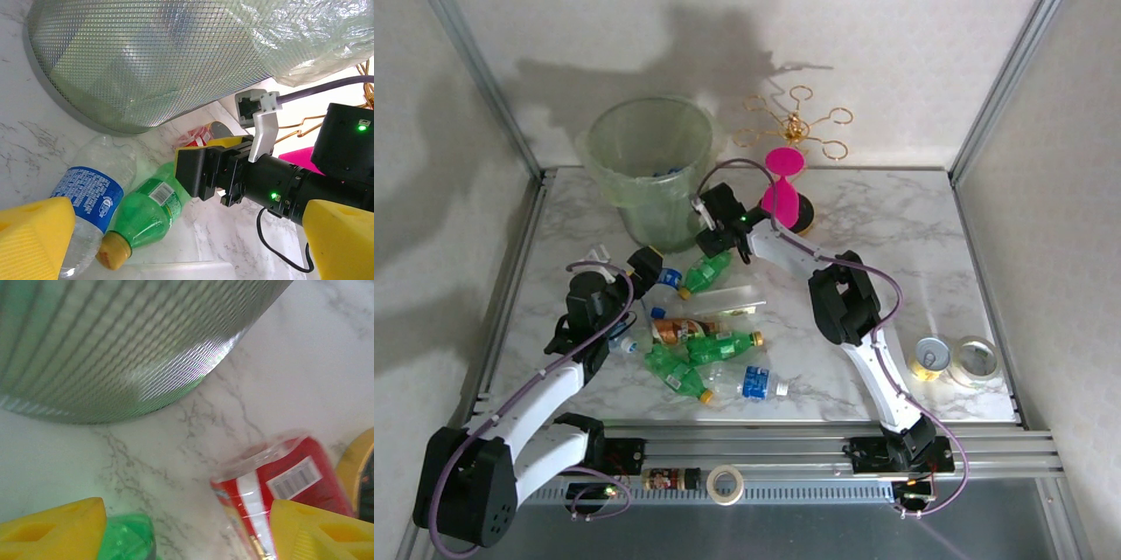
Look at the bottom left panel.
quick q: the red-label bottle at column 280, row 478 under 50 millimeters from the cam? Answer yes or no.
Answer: no
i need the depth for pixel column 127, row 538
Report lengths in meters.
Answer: 0.110 meters
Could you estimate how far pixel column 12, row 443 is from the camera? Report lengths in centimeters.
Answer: 13.8 centimeters
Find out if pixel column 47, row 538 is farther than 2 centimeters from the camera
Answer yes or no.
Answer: yes
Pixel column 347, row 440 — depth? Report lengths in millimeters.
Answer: 179 millimeters
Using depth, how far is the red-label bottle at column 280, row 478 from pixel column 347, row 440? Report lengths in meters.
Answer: 0.115 meters
